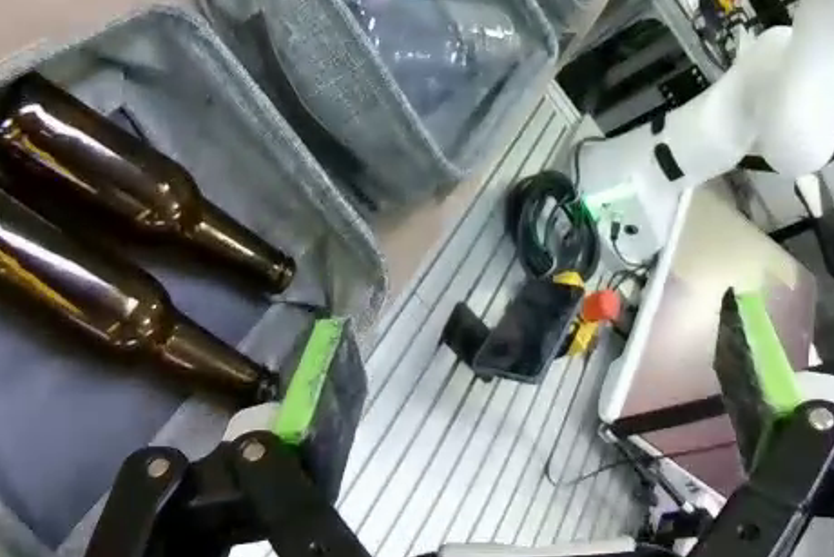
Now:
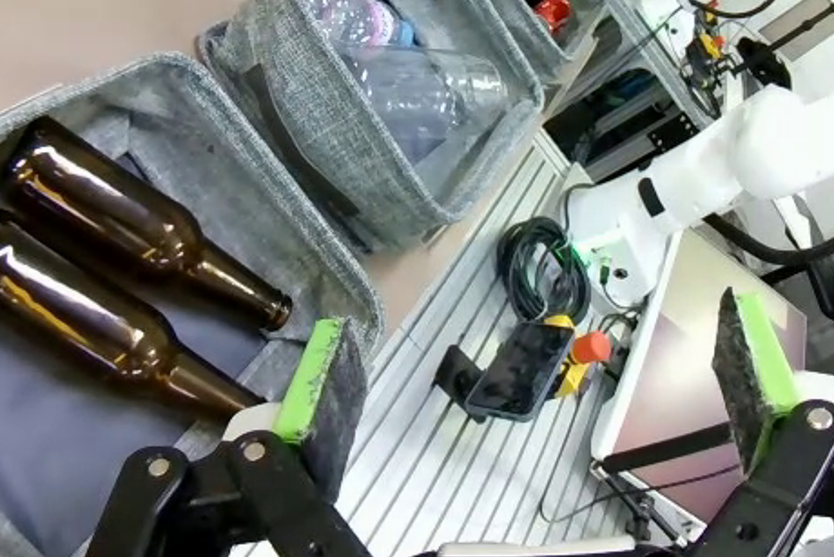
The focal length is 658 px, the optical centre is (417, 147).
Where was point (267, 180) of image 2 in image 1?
[268, 136]
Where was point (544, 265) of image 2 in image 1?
[554, 220]
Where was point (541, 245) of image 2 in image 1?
[551, 200]
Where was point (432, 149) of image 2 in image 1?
[442, 101]
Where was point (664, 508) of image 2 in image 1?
[671, 473]
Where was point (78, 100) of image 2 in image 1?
[67, 54]
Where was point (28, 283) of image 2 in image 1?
[15, 252]
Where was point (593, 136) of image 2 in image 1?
[604, 86]
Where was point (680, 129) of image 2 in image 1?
[692, 82]
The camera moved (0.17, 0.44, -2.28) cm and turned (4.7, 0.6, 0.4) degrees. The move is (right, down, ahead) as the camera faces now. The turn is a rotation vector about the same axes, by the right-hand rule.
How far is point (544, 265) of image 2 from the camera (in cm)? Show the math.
Same point in image 1: (554, 220)
Lens distortion: small
Without the rotation = (554, 220) rotated by (-4.7, -0.6, -0.4) degrees = (549, 274)
Parallax in y = 274 − 265 = 9 px, too small to triangulate
Estimated depth ≈ 89.5 cm
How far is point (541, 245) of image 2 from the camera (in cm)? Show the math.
Same point in image 1: (551, 200)
Lens distortion: small
Without the rotation = (551, 200) rotated by (-4.7, -0.6, -0.4) degrees = (546, 254)
Parallax in y = 254 − 245 = 9 px, too small to triangulate
Estimated depth ≈ 91.1 cm
